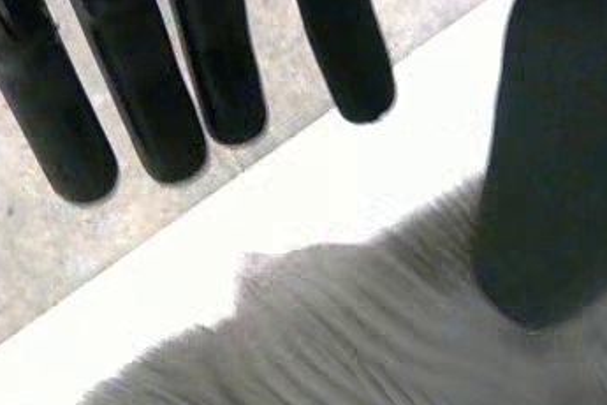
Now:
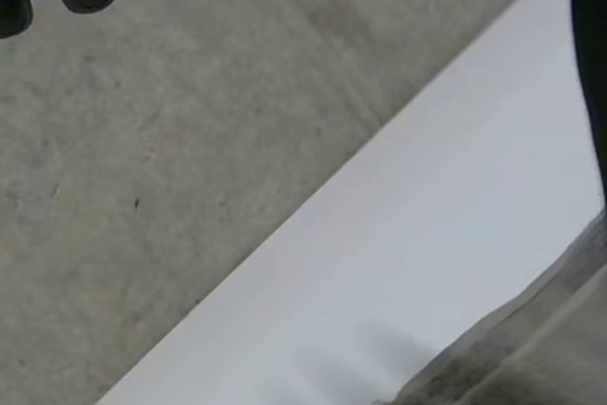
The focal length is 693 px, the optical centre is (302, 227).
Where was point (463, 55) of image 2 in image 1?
[321, 120]
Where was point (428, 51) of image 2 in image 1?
[292, 112]
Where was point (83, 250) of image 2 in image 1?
out of view
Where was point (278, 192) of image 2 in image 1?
[141, 217]
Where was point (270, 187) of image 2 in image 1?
[134, 212]
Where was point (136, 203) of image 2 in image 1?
[8, 211]
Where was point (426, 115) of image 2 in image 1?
[275, 169]
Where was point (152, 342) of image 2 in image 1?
[7, 336]
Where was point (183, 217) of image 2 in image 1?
[51, 229]
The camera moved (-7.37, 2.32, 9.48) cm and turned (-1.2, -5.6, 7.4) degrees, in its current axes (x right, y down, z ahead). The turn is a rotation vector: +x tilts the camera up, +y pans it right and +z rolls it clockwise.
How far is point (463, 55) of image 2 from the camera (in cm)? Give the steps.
Match in image 1: (321, 120)
Lens distortion: small
Without the rotation = (321, 120) rotated by (1.2, 5.6, -7.4) degrees = (374, 98)
Parallax in x = 374 − 463 = -89 px
Pixels from centre = 374 − 302 = 72 px
Depth = (focal length × move right − pixels from centre × move ahead) ÷ parallax = (693 × (-7.37) − 72 × 9.48) ÷ (-89) = (-5107.41 − 682.56) ÷ (-89) = -5789.97 ÷ (-89) = 65.1 cm
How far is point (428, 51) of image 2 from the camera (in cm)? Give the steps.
Match in image 1: (292, 112)
Lens distortion: small
Without the rotation = (292, 112) rotated by (1.2, 5.6, -7.4) degrees = (344, 95)
Parallax in x = 344 − 428 = -84 px
Pixels from centre = 344 − 302 = 42 px
Depth = (focal length × move right − pixels from centre × move ahead) ÷ parallax = (693 × (-7.37) − 42 × 9.48) ÷ (-84) = (-5107.41 − 398.16) ÷ (-84) = -5505.57 ÷ (-84) = 65.5 cm
